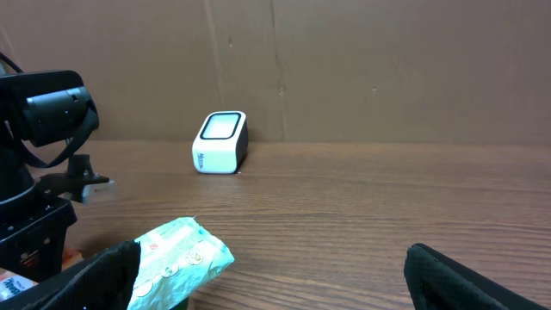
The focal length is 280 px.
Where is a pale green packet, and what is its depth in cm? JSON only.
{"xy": [186, 257], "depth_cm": 21.7}
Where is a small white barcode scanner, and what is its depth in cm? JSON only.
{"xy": [220, 143], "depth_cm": 52.2}
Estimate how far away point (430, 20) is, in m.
0.48
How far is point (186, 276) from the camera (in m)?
0.21
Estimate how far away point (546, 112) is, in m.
0.49
